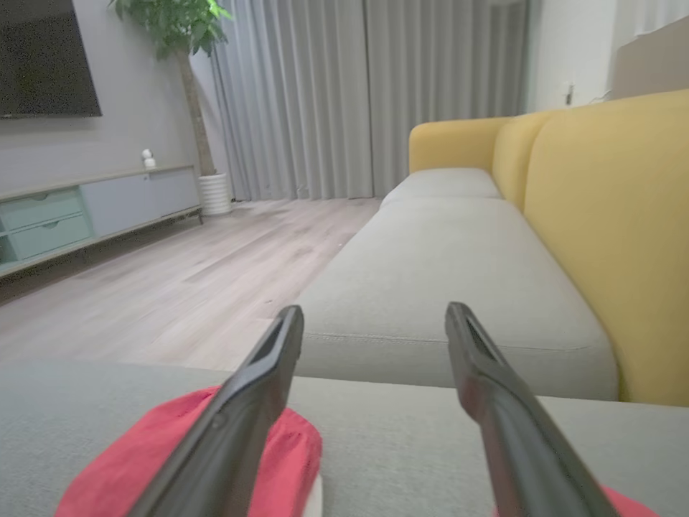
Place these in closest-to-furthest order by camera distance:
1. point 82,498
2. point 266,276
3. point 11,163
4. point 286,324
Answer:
point 286,324
point 82,498
point 266,276
point 11,163

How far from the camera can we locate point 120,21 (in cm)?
279.1

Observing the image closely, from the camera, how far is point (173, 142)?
3.325 m

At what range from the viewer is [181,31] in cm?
303.5

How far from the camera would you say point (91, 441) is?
0.338 metres

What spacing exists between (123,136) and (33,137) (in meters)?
0.667

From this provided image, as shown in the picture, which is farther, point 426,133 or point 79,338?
point 426,133

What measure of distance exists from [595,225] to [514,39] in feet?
10.477

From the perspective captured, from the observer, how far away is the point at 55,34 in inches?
88.50

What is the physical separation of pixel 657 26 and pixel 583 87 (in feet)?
1.472

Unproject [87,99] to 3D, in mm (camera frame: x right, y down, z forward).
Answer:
(-1682, -1039, 2456)

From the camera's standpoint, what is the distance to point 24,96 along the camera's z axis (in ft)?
6.865

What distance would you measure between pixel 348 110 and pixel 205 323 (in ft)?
9.427

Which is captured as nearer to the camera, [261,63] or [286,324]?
[286,324]

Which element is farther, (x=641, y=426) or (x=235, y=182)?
(x=235, y=182)

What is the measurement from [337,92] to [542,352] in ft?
11.739

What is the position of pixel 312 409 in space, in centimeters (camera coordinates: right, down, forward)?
(-3.3, 15.6, 35.6)

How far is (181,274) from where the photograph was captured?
1.958 meters

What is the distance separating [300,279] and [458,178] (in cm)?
110.1

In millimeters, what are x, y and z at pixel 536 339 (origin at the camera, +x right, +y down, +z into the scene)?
(284, 119, 495)

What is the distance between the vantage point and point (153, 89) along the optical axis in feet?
10.184

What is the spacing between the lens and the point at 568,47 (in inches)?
74.90

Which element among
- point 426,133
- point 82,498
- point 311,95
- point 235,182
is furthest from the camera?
point 235,182
